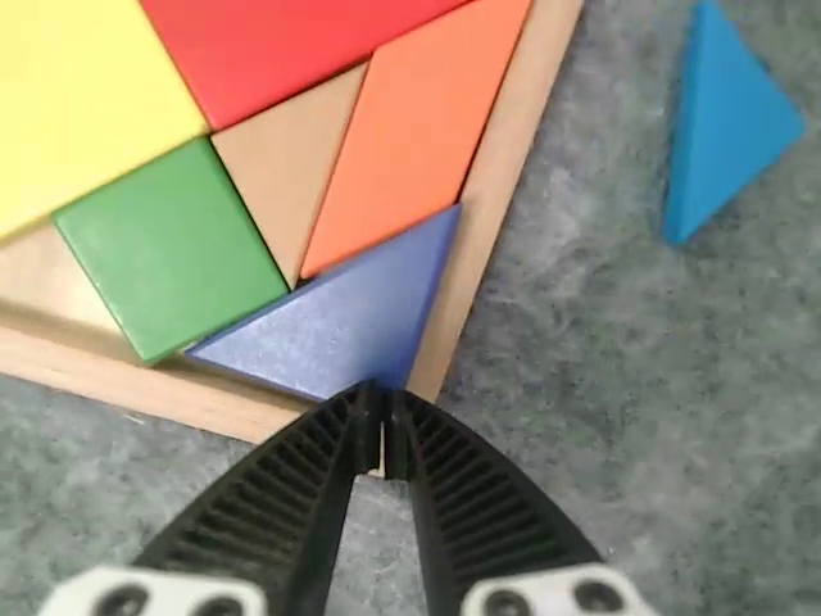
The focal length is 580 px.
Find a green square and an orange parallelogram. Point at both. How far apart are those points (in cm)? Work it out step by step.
Green square: pixel (168, 245), depth: about 12.0 cm
Orange parallelogram: pixel (417, 128), depth: about 11.7 cm
Gap in the image plane: about 5.6 cm
Depth gap = 12.0 - 11.7 = 0.3 cm
Total distance = sqrt(gap in the image plane^2 + depth gap^2) = sqrt(5.6^2 + 0.3^2) = 5.6 cm
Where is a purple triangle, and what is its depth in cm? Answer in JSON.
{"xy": [340, 327], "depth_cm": 12.4}
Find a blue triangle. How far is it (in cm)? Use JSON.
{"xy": [725, 116], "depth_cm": 11.8}
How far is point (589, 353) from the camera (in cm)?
13.7
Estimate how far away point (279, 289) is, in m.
0.12
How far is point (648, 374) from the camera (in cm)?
13.8
